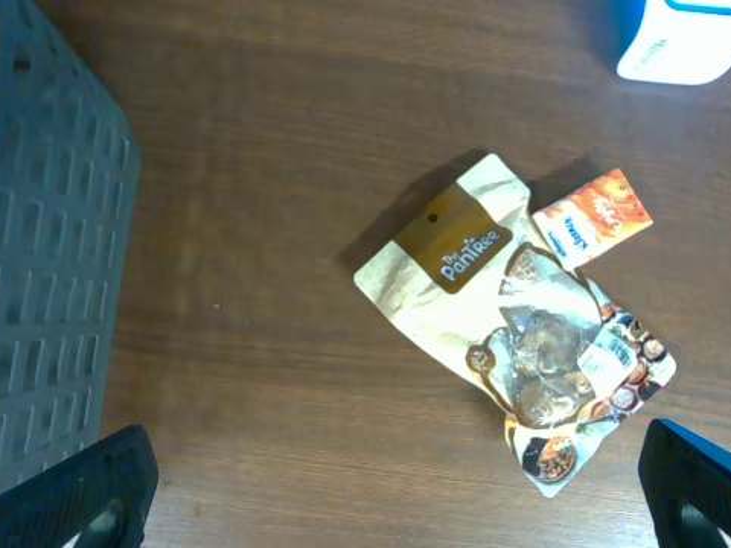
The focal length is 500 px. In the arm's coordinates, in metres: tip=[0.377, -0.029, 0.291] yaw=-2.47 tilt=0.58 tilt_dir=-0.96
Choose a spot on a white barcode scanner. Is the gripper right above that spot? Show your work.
White barcode scanner: pixel (696, 32)
Where the gripper would land: (385, 364)
Gap right in the picture ≈ 0.229 m
Gap up in the picture ≈ 0.251 m
Picture right, in the arm's axes = (cos(yaw), sin(yaw)) = (cos(-2.47), sin(-2.47)) = (-0.783, -0.622)
Picture up, in the arm's axes = (-sin(yaw), cos(yaw)) = (0.622, -0.783)
Move = gap right × picture right + gap up × picture up = 0.229 × (-0.783, -0.622) + 0.251 × (0.622, -0.783) = (-0.023, -0.339) m
New position = tip + move = (0.377, -0.029) + (-0.023, -0.339) = (0.354, -0.368) m
Distance to move = √((-0.023)² + (-0.339)²) = 0.340 m
Lined up (within 0.02 m)? 0.340 ≥ 0.02, so no
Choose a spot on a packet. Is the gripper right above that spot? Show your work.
Packet: pixel (466, 282)
Where the gripper would land: (385, 364)
Gap right in the picture ≈ 0.059 m
Gap up in the picture ≈ 0.063 m
Picture right, in the arm's axes = (cos(yaw), sin(yaw)) = (cos(-2.47), sin(-2.47)) = (-0.783, -0.622)
Picture up, in the arm's axes = (-sin(yaw), cos(yaw)) = (0.622, -0.783)
Move = gap right × picture right + gap up × picture up = 0.059 × (-0.783, -0.622) + 0.063 × (0.622, -0.783) = (-0.007, -0.086) m
New position = tip + move = (0.377, -0.029) + (-0.007, -0.086) = (0.370, -0.115) m
Distance to move = √((-0.007)² + (-0.086)²) = 0.086 m
Lined up (within 0.02 m)? 0.086 ≥ 0.02, so no
